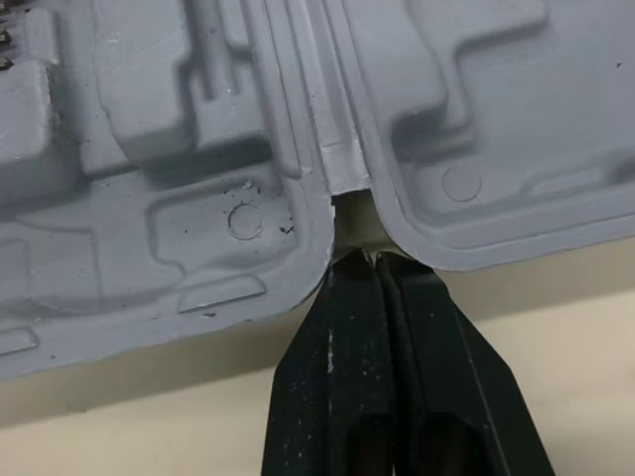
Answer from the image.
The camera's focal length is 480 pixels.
The scene depth at the surface at (584, 459) is 96 mm.
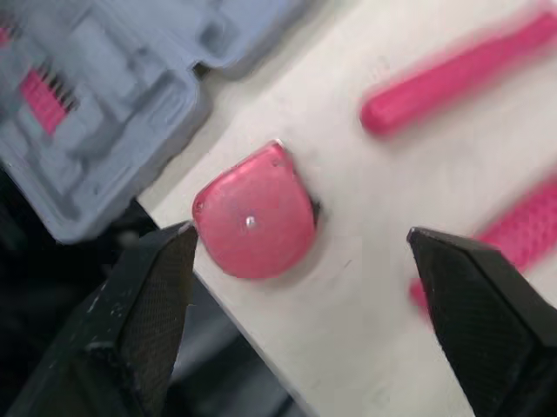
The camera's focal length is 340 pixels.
The scene depth at the surface at (523, 169) is 146 mm.
